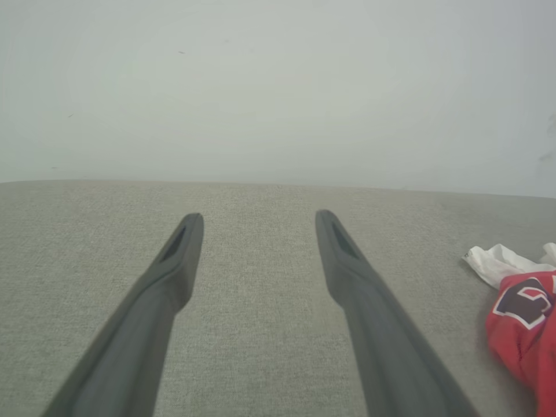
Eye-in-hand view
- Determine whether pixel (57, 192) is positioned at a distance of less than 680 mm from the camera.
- yes
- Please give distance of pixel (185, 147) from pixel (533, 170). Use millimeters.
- 831 mm
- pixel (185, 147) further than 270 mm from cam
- yes
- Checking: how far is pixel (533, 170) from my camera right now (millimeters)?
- 687 mm
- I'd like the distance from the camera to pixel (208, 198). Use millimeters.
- 385 mm
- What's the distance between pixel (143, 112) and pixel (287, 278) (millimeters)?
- 429 mm
